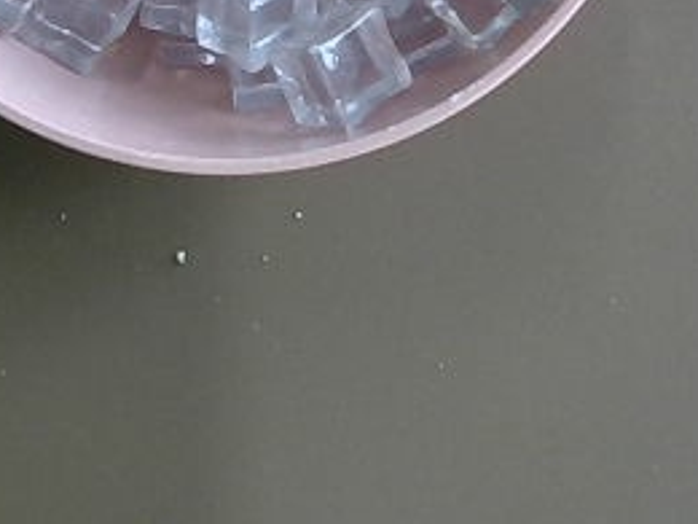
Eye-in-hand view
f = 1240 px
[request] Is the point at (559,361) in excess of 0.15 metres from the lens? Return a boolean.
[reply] True
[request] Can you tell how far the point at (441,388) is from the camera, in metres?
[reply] 0.371 metres.
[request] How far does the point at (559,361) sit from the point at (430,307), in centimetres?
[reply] 4.1 centimetres.
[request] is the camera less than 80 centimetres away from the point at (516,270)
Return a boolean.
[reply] True
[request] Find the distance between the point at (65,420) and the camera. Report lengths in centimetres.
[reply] 38.0 centimetres.
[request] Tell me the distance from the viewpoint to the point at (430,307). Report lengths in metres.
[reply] 0.368 metres.
